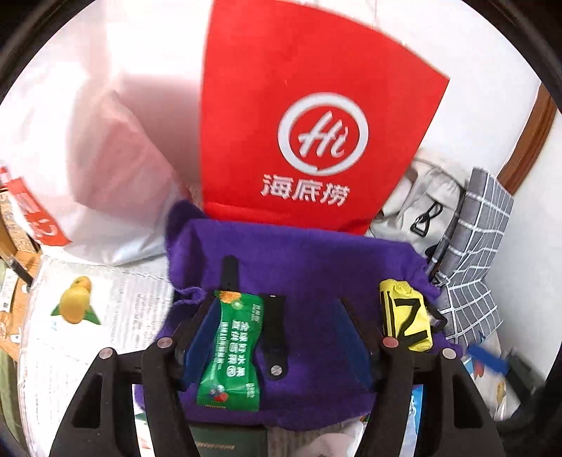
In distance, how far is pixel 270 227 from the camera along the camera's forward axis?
25.8 centimetres

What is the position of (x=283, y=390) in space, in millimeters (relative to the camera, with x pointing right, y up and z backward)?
(6, -144, -177)

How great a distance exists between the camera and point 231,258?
0.25 m

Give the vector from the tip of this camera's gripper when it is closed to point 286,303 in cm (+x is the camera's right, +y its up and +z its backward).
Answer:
(1.1, -3.2, -10.7)

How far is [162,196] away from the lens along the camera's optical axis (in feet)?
0.67

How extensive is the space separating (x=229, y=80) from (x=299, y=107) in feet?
0.20

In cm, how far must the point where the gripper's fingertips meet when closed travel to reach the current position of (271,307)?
10.5

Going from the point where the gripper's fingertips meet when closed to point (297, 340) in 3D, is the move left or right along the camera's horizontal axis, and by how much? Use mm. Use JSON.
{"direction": "right", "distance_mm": 21}

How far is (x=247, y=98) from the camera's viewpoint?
5.71 inches

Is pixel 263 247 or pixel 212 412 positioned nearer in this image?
pixel 212 412

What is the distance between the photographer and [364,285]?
0.899ft

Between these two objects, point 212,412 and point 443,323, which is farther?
point 443,323

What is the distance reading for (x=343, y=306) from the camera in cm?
10.1

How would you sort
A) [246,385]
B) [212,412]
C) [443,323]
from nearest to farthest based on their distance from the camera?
1. [212,412]
2. [246,385]
3. [443,323]

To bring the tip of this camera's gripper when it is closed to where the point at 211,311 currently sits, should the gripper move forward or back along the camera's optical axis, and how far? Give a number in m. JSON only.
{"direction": "back", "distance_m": 0.030}

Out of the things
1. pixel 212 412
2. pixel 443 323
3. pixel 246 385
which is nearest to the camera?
pixel 212 412

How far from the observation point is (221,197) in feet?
0.76

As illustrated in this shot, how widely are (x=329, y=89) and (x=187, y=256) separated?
20.9 cm

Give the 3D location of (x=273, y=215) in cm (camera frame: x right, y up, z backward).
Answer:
(-0.5, 3.4, -25.4)

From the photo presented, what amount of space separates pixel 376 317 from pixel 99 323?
0.34 meters

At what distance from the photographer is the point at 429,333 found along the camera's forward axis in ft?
0.69

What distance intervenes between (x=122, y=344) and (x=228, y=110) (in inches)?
9.87

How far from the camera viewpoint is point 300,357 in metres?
0.20

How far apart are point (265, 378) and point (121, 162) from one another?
23.7 cm

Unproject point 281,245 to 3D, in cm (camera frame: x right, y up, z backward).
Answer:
(0.4, -0.2, -26.5)

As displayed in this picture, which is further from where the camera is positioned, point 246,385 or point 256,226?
point 256,226

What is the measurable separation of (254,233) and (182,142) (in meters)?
0.18
